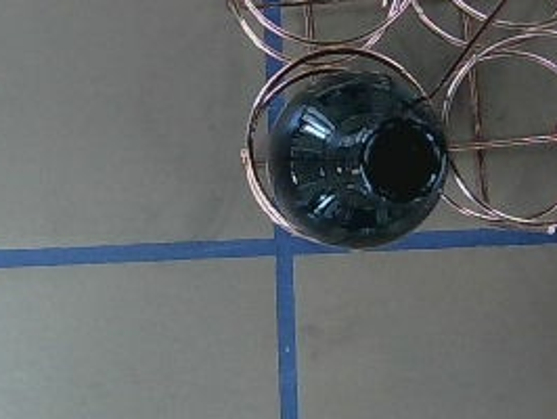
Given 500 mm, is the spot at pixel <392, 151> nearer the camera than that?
Yes.
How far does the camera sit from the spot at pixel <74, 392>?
About 536 mm.
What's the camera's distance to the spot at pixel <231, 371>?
538 mm, roughly.
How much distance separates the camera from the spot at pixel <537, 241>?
Looks like 542 mm.
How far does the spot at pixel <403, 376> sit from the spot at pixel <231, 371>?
approx 95 mm
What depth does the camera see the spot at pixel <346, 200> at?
The spot at pixel <346, 200> sits about 363 mm away.
